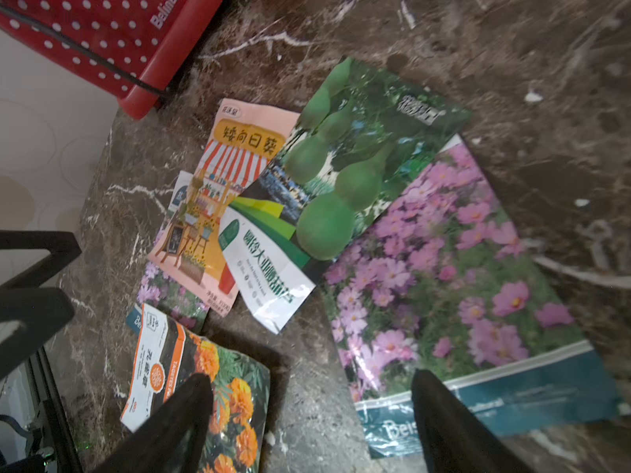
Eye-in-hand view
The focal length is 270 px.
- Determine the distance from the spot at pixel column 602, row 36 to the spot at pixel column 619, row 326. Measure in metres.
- about 0.128 metres
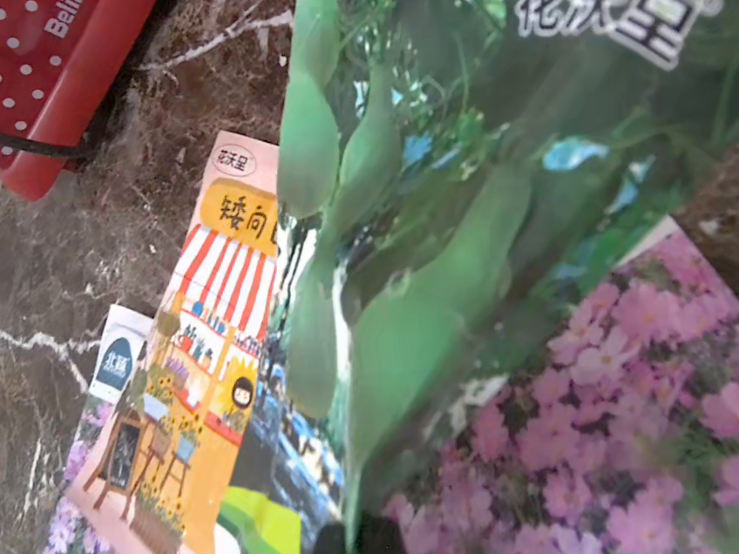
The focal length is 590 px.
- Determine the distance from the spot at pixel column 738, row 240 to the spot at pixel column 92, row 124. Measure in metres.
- about 0.393 metres
